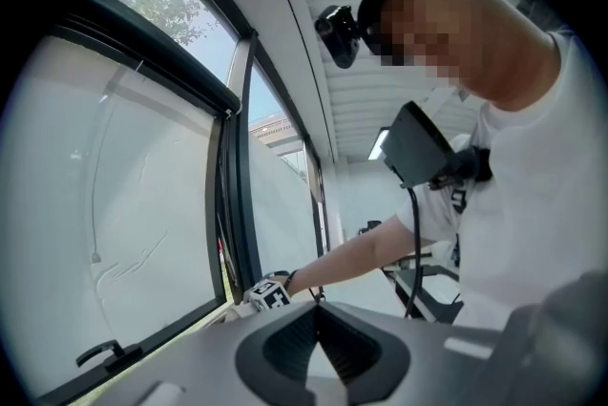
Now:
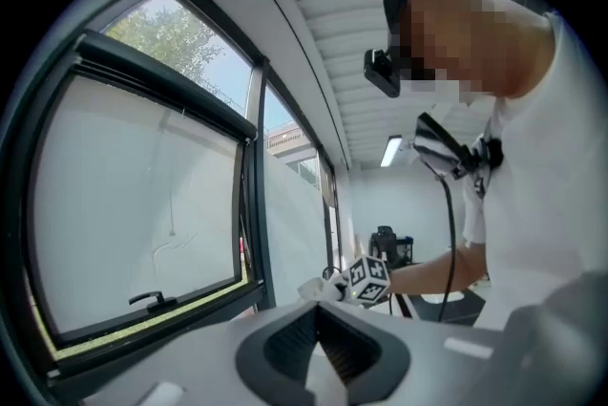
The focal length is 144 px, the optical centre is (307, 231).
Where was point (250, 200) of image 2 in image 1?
[231, 193]
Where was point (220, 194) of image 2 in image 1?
[189, 185]
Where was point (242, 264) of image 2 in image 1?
[225, 279]
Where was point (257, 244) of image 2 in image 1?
[242, 250]
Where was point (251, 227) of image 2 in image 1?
[233, 229]
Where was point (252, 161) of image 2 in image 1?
[233, 142]
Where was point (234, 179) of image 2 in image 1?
[208, 164]
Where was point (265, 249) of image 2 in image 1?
[255, 260]
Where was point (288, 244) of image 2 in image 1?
[279, 247]
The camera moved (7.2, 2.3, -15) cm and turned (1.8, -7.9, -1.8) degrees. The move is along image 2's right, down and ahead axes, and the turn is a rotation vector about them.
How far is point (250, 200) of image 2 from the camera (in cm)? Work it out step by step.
Same point in image 1: (231, 193)
Lens distortion: too large to triangulate
Depth by eye: about 59.4 cm
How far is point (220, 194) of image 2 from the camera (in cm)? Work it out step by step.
Same point in image 1: (189, 185)
Lens distortion: too large to triangulate
Depth by eye: about 53.1 cm
